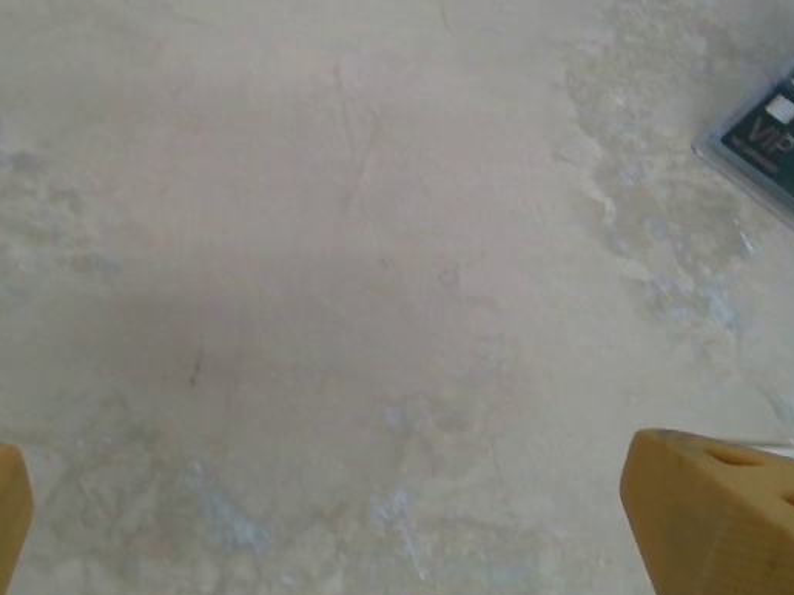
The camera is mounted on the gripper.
> Distance the end effector must still advance to draw level with the dark card located at column 776, row 141? I need it in m.
0.210 meters.
> Can you confirm the dark card located at column 776, row 141 lies to the right of the end effector? Reply YES or NO.
YES.
